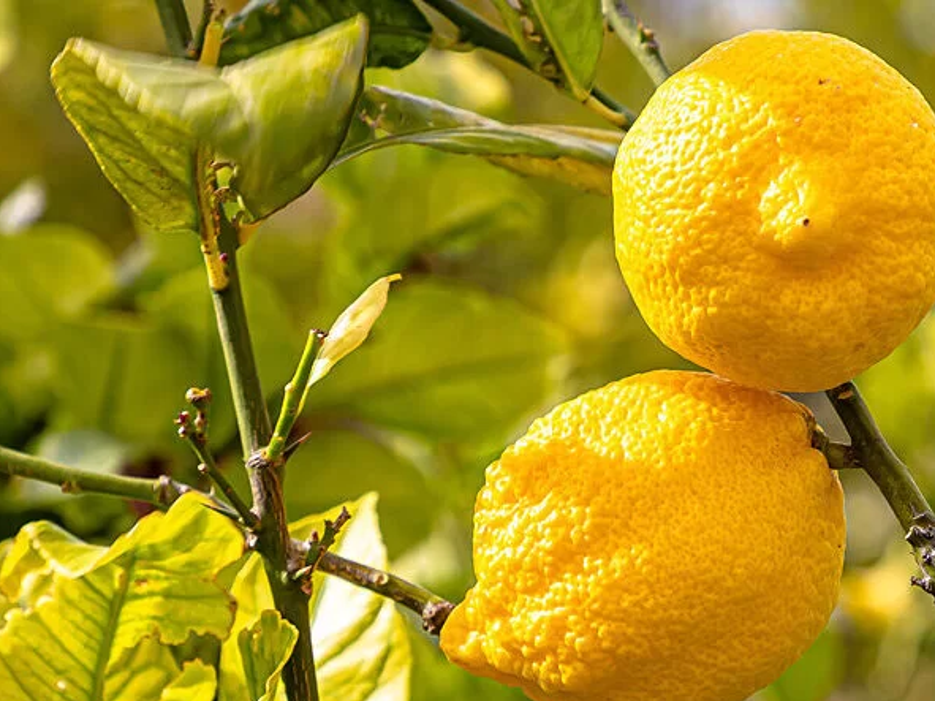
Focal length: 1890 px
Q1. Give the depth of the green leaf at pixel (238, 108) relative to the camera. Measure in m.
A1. 0.39 m

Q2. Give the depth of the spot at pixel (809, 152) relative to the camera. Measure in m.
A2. 0.44 m

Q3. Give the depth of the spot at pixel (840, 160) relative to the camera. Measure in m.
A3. 0.44 m

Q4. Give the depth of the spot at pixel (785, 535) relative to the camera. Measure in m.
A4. 0.46 m

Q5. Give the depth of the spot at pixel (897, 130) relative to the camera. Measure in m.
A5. 0.44 m

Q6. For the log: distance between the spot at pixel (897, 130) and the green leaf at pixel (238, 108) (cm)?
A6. 15 cm

